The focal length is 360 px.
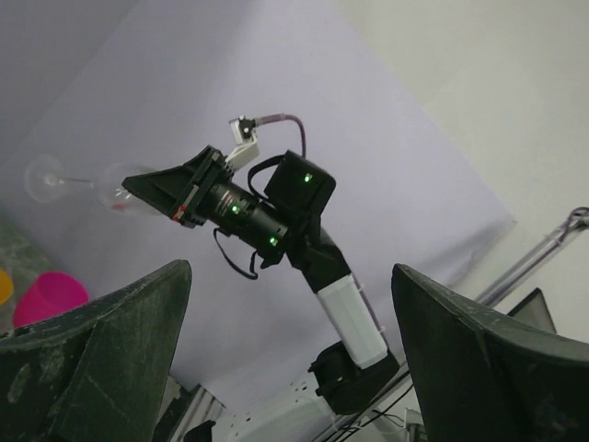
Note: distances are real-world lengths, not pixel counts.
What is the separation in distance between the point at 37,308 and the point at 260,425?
37.7 centimetres

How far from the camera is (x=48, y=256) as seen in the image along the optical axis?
87.1 centimetres

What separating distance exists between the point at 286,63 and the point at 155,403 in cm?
79.6

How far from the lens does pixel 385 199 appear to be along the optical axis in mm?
845

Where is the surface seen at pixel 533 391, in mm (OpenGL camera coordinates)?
(45, -31, -66)

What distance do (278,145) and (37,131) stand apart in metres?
0.569

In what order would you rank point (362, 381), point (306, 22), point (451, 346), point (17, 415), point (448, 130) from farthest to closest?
point (448, 130)
point (306, 22)
point (362, 381)
point (451, 346)
point (17, 415)

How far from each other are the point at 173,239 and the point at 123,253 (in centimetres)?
12.9

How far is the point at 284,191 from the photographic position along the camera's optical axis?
1.358 ft

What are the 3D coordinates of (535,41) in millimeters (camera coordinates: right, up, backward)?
(562, 422, -828)

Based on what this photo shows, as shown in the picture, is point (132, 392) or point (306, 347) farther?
point (306, 347)

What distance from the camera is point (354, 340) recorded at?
52.0cm

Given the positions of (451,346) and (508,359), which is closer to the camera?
(508,359)

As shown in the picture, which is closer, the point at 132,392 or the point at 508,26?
the point at 132,392

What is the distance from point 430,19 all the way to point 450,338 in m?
0.919

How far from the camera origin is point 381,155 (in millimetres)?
828

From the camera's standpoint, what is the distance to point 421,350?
0.385 ft

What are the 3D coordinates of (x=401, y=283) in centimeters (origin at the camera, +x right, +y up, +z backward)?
(4.1, -2.3, -13.7)

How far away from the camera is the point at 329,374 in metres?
0.562

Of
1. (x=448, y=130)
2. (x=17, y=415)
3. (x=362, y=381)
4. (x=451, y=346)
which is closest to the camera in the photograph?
(x=17, y=415)

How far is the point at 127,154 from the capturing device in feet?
2.733

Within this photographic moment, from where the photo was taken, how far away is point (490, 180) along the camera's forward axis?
0.876m

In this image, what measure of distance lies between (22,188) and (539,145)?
1.254 m
